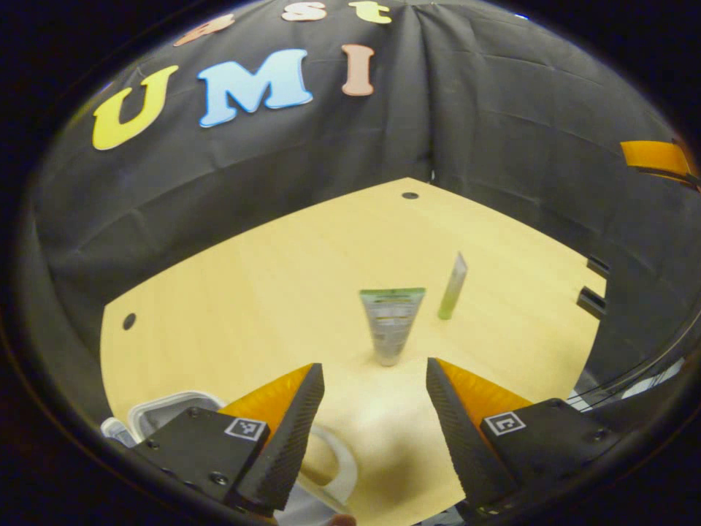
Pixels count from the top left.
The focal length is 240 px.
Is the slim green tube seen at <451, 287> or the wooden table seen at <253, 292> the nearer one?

The slim green tube.

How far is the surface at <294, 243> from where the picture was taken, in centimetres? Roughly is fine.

60 cm.

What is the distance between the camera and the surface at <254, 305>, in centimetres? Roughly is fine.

43 cm.

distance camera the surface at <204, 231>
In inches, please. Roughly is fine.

30 in.

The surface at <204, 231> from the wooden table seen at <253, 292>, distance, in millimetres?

512 mm.

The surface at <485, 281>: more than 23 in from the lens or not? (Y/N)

N.

